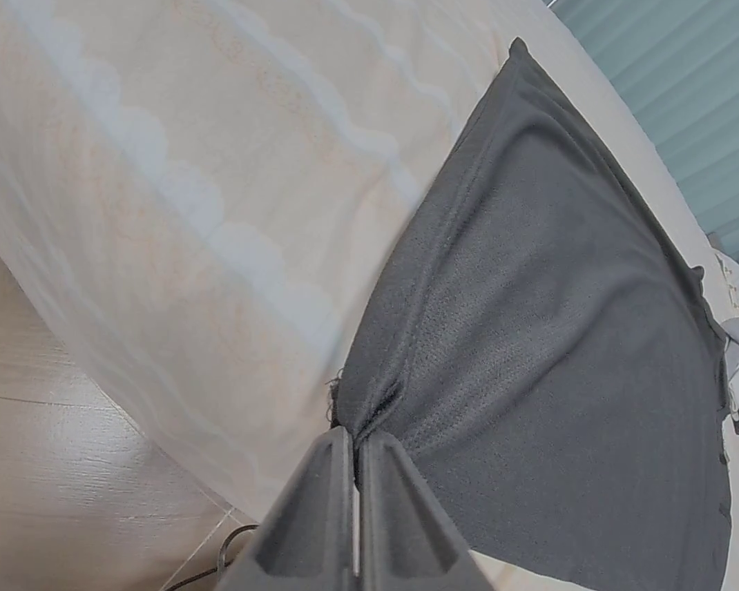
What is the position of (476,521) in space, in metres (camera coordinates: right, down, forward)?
(0.045, 0.096, 0.137)

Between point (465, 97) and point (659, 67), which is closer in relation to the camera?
point (465, 97)

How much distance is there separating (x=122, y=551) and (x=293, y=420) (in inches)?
17.64

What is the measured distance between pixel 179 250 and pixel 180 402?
6.9 cm

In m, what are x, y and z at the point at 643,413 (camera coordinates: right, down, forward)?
(0.198, 0.090, 0.219)

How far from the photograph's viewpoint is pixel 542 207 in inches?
8.54

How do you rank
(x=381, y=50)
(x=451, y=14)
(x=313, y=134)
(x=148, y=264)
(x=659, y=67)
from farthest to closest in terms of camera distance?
(x=659, y=67), (x=451, y=14), (x=381, y=50), (x=313, y=134), (x=148, y=264)

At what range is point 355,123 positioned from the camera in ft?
0.47

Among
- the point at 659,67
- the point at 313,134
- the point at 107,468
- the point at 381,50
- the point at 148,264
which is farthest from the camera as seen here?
the point at 659,67

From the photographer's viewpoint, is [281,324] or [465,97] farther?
[465,97]

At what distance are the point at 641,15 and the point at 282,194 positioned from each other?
174.9cm

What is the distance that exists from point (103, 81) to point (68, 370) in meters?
0.42

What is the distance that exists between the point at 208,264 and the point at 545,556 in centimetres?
20.1

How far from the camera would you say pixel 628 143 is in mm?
546

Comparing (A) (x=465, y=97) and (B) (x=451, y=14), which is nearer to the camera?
(A) (x=465, y=97)

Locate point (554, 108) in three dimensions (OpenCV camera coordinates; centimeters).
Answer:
(17.2, -16.7, 28.0)

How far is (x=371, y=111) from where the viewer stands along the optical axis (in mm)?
153

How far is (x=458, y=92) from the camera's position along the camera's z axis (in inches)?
8.26

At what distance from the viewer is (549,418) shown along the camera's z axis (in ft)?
0.55

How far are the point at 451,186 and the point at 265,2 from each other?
0.13m

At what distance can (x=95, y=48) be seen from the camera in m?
0.09

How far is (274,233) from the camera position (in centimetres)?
11.2

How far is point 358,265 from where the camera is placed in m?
0.13
